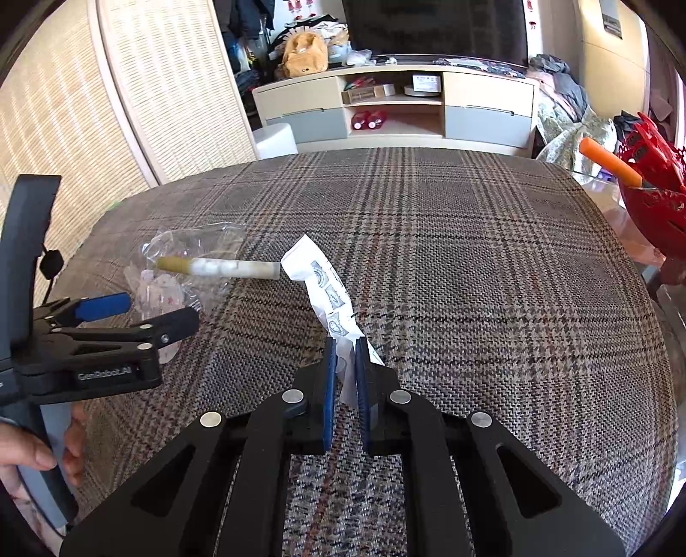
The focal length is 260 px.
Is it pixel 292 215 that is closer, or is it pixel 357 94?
pixel 292 215

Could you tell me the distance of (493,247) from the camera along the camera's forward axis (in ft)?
0.58

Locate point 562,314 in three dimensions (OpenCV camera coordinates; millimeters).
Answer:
(145, 21, 128)

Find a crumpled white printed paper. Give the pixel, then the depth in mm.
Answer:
(324,287), 137 mm

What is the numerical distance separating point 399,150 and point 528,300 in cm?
26.2

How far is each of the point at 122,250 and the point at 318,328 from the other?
355mm

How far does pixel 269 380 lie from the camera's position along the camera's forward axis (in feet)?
0.46

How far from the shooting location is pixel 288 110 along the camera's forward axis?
117.5 cm

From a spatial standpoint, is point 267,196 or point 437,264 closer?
point 437,264

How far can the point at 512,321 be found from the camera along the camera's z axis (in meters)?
0.14

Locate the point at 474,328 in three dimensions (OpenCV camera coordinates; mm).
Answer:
(77, 27, 139)

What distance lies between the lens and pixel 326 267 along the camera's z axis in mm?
139

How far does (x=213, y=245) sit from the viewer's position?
0.24 metres

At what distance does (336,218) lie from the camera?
23.1 cm

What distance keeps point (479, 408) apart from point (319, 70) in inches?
57.32

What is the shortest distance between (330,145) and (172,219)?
1.19 m

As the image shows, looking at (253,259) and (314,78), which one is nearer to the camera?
(253,259)

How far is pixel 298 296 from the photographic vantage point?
179 mm
